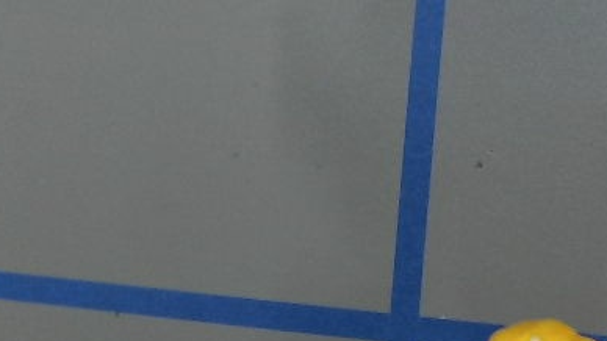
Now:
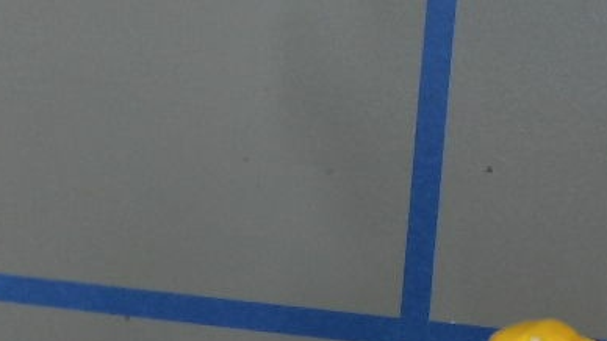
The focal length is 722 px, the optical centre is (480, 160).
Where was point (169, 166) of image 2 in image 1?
[158, 162]
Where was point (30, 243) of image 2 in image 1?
[19, 239]
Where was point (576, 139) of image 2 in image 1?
[566, 134]
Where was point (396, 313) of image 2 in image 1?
[386, 309]
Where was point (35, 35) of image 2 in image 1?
[24, 30]
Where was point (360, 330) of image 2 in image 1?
[350, 326]
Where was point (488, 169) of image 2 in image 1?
[478, 164]
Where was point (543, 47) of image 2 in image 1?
[533, 41]
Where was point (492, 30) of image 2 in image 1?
[481, 24]
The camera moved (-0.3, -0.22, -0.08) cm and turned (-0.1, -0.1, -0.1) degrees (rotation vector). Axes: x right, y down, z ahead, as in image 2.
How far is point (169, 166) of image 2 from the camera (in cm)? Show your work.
In image 1: (158, 162)
Lens distortion: small
Corrected for the turn = (158, 162) rotated by (0.1, 0.1, 0.1) degrees = (160, 160)
Shift in x = 160 - 169 = -9 px, too small to triangulate
Depth by eye ~ 25.1 cm
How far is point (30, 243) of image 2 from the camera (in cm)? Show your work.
In image 1: (19, 239)
Lens distortion: small
Corrected for the turn = (19, 239) rotated by (0.1, 0.1, 0.1) degrees = (21, 237)
Shift in x = 21 - 30 = -9 px, too small to triangulate
Depth by eye ~ 25.8 cm
